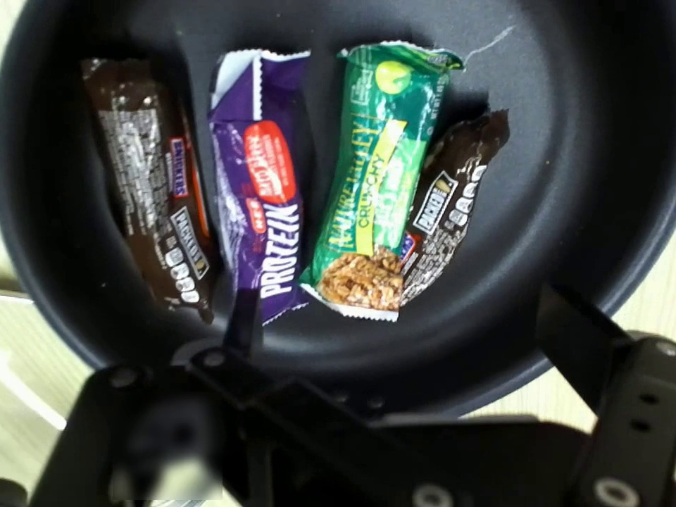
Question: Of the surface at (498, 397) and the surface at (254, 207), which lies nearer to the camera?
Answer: surface at (254, 207)

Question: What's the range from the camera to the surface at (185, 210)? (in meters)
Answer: 0.241

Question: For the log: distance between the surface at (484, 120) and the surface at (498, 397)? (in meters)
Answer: 0.143

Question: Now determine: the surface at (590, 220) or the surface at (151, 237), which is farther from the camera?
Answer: surface at (590, 220)

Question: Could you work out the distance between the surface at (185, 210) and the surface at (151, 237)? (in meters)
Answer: 0.022

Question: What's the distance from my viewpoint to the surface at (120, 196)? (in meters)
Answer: 0.227

